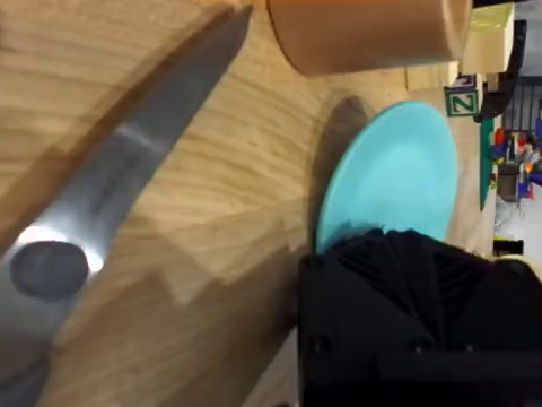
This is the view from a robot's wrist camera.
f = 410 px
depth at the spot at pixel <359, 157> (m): 0.19
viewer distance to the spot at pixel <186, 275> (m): 0.12
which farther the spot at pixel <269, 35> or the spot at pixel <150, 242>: spot at pixel <269, 35>
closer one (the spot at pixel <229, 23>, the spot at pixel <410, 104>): spot at pixel <229, 23>
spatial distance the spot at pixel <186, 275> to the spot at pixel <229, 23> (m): 0.07
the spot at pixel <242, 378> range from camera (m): 0.14
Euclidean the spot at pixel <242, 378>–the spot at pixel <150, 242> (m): 0.07
